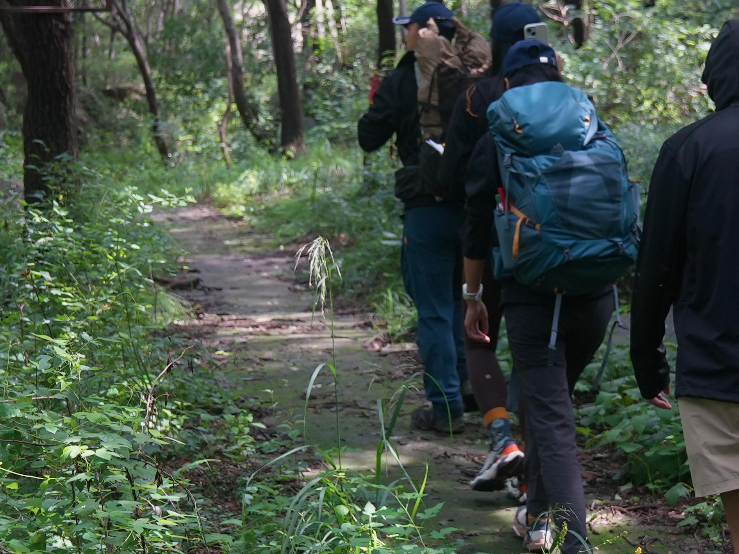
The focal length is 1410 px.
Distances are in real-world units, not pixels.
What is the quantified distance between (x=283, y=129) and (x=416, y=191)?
15638 mm

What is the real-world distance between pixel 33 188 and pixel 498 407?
5688 mm

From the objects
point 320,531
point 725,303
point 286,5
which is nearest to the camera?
point 725,303

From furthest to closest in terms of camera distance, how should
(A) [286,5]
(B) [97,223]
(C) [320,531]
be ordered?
(A) [286,5]
(B) [97,223]
(C) [320,531]

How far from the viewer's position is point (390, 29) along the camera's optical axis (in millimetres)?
17561

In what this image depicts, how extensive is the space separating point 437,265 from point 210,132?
20.2m

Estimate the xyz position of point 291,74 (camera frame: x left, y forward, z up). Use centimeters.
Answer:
(113, 2168, 304)

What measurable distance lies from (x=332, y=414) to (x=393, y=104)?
1.79m

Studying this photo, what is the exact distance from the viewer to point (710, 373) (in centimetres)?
398

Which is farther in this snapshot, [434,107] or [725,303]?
[434,107]

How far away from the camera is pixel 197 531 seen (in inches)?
198

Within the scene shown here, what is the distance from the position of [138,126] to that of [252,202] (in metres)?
10.6

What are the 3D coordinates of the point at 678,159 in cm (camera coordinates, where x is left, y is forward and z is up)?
(-93, 418, 36)

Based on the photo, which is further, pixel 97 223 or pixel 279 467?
pixel 97 223

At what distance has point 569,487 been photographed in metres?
5.05

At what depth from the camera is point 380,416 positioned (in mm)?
5631

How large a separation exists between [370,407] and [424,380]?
2.03ft

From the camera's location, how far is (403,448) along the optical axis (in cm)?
692

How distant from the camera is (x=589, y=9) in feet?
63.6

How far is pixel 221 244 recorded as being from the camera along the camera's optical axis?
49.5 ft

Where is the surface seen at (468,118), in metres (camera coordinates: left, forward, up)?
(-0.43, 6.07, 0.68)

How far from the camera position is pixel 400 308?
1010 centimetres

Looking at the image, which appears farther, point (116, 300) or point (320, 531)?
point (116, 300)
